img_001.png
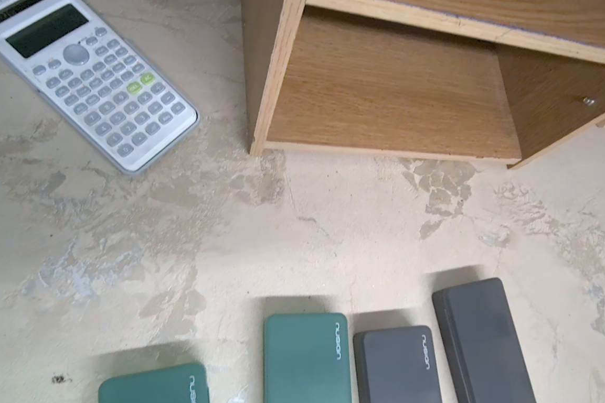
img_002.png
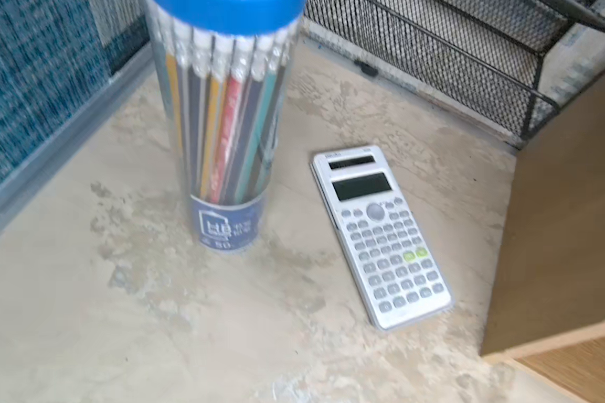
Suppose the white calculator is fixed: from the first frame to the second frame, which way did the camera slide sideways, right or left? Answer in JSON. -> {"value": "left"}
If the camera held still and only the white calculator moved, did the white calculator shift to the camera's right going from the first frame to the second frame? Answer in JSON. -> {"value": "yes"}
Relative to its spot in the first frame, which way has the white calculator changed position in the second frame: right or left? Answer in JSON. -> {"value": "right"}
